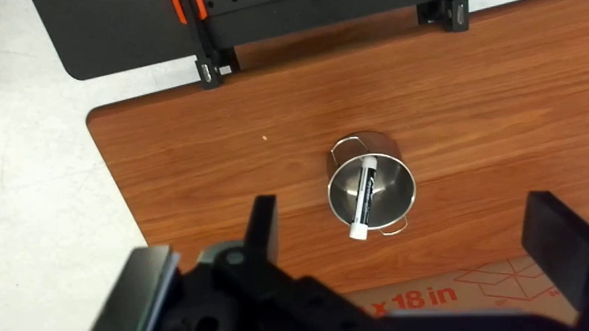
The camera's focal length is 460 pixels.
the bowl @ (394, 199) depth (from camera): 53.9 cm
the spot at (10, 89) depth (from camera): 132.4 cm
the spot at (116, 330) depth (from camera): 9.2 cm
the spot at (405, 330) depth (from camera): 8.6 cm
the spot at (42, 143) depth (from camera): 140.5 cm
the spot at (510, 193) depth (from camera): 57.0 cm
